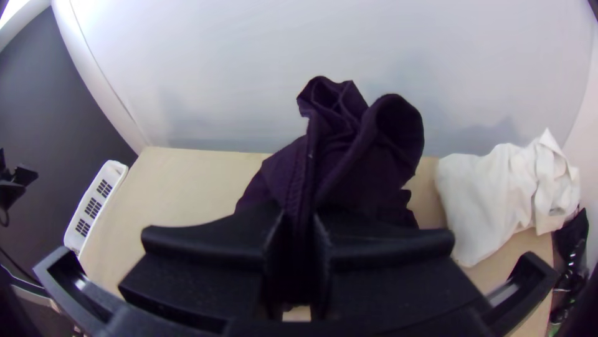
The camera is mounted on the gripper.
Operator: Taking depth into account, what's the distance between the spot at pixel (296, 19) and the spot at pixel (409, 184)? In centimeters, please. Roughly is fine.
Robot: 36
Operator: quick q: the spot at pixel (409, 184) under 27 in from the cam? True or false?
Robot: true
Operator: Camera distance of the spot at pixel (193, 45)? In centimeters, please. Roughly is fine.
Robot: 47
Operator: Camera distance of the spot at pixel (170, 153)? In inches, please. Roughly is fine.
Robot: 24
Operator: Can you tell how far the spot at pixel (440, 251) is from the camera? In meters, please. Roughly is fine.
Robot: 0.04
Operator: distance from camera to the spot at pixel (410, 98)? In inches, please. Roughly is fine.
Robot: 16
